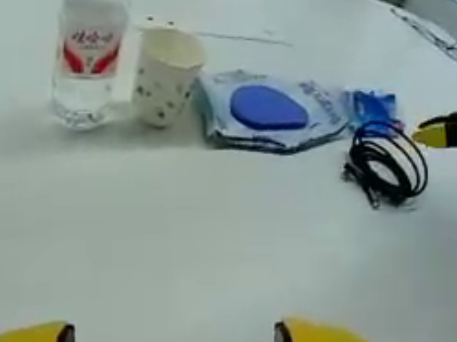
- How long is the paper cup at (167, 75) physically?
(A) 10.0 centimeters (B) 5.9 centimeters
- A
- For my lab report, what is the width of the paper cup at (167, 75)?
(A) 9.4 centimeters (B) 17.3 centimeters (C) 5.1 centimeters (D) 2.8 centimeters
- C
- Which is closer: the blue disc at (267, 108), the paper cup at (167, 75)?
(A) the paper cup (B) the blue disc
- A
- How far apart, point to point, are the paper cup at (167, 75) and the round white table at (37, 253)?
(A) 38.8 centimeters (B) 18.5 centimeters (C) 81.5 centimeters
- B
